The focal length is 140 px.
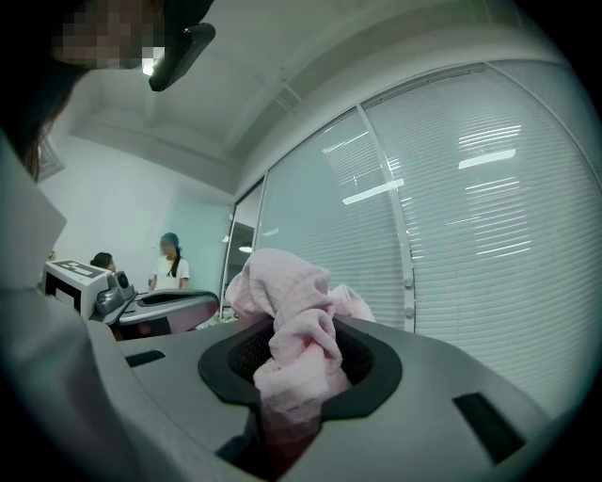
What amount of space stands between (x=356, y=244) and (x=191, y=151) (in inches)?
111.06

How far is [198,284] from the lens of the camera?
5.143ft

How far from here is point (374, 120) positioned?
2.230 ft

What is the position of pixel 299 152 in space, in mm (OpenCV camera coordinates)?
(-8, -739, 1139)

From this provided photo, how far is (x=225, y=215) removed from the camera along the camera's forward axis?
1965 mm

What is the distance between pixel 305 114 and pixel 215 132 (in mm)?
1748

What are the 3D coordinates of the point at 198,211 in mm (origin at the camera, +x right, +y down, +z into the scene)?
(-1406, -359, 1708)

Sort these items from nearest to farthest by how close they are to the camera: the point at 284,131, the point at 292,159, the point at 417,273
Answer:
the point at 417,273, the point at 292,159, the point at 284,131

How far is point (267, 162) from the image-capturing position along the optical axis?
1593 mm

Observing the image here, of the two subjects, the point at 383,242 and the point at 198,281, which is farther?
the point at 198,281

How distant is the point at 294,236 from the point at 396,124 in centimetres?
90.0

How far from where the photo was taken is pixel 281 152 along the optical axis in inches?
55.37

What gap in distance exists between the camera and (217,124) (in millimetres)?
1840

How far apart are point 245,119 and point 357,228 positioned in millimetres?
2243

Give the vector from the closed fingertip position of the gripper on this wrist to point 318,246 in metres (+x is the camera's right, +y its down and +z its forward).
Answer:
(0.102, -0.006, 0.640)

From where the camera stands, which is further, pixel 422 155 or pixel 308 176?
pixel 308 176

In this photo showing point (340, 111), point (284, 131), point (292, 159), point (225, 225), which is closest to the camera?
point (340, 111)

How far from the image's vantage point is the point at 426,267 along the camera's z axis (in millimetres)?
386

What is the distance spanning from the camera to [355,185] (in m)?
0.679

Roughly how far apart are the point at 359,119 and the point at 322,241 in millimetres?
871

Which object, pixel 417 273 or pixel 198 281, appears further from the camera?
pixel 198 281

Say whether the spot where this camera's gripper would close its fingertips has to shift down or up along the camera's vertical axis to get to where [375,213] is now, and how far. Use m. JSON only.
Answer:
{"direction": "up", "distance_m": 0.158}

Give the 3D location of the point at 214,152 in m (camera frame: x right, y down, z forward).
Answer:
(-1.527, -1.505, 2.093)

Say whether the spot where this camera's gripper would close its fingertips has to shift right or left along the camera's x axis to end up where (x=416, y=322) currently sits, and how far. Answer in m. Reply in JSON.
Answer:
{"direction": "right", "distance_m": 0.394}

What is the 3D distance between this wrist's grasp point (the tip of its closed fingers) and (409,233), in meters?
0.545

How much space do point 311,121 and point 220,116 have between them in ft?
5.691

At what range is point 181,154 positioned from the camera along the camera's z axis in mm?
1697
